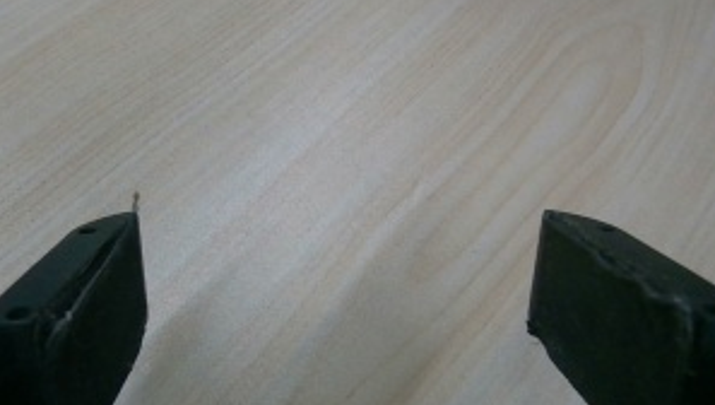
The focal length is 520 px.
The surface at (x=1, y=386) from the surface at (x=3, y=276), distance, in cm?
6.8 cm
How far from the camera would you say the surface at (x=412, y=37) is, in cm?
17.0 cm
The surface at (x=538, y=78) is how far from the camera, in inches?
6.8 in
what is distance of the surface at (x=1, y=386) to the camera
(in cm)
5.8 cm
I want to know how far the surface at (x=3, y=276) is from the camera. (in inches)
4.4 in
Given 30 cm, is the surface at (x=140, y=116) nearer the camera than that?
yes
